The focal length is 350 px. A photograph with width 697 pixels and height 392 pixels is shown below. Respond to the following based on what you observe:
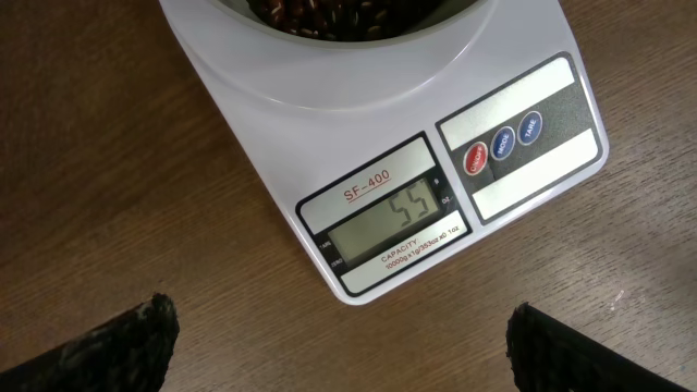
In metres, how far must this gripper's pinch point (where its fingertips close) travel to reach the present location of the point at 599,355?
0.057

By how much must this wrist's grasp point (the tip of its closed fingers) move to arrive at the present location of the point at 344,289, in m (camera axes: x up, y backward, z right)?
(-0.011, -0.076, -0.001)

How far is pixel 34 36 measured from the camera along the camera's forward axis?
168 millimetres

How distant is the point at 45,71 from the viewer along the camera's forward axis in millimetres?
170

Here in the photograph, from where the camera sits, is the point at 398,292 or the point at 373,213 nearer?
the point at 373,213

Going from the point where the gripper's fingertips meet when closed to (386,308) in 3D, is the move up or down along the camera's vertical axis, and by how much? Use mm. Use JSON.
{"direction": "down", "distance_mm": 27}

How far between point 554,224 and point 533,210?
0.050 ft

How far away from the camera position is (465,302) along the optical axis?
194 millimetres

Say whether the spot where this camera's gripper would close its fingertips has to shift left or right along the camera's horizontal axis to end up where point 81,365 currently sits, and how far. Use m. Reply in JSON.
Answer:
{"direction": "left", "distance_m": 0.046}

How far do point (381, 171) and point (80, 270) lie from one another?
0.536 feet

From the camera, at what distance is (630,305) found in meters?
0.199

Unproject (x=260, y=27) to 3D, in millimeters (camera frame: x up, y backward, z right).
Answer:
(63, -131, -33)

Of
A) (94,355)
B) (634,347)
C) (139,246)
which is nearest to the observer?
(94,355)

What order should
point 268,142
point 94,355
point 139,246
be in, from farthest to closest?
point 139,246, point 268,142, point 94,355

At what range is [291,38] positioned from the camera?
0.131 m

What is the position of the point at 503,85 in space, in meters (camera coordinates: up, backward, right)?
(0.050, -0.158, 0.069)

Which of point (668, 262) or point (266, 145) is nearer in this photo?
point (266, 145)

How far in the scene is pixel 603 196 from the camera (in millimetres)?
190

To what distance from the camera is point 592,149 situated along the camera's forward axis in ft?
0.555

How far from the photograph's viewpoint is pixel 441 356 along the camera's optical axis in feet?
0.646

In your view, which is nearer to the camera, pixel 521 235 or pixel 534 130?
pixel 534 130

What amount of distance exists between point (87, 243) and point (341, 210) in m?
0.133

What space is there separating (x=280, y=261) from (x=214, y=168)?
5.9cm

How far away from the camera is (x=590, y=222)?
191 millimetres

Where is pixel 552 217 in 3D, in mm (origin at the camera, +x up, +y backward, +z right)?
(-11, -190, 110)

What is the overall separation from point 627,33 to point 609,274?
0.129 metres

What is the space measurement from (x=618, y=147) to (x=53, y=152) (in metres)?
0.291
